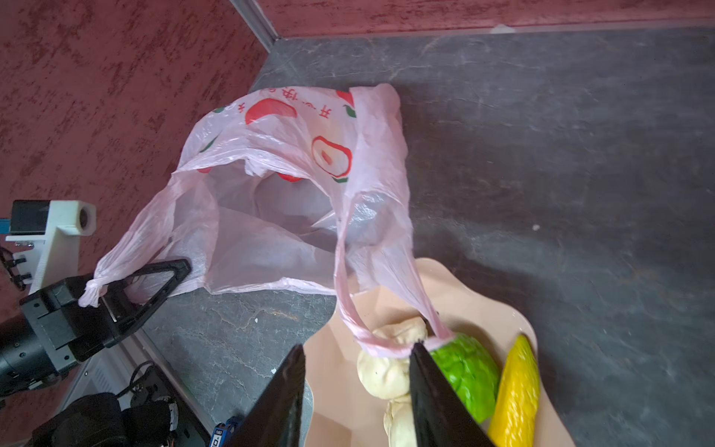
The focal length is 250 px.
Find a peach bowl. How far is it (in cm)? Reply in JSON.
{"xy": [346, 422], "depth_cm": 28.8}
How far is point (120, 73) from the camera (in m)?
0.48
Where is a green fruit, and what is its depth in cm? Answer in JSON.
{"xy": [463, 359], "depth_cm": 23.0}
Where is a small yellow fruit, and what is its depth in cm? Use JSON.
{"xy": [517, 399], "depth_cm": 20.6}
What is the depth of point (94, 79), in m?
0.46
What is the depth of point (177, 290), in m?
0.27
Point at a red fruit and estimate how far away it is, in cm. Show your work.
Location: (269, 106)
Opposite edges: (246, 112), (291, 106)
Apparent size = sqrt((291 - 246)^2 + (112 - 106)^2) = 45 px
Actual size ≈ 5.5 cm
Depth = focal length * actual size / apparent size = 250 * 5.5 / 45 = 30.6 cm
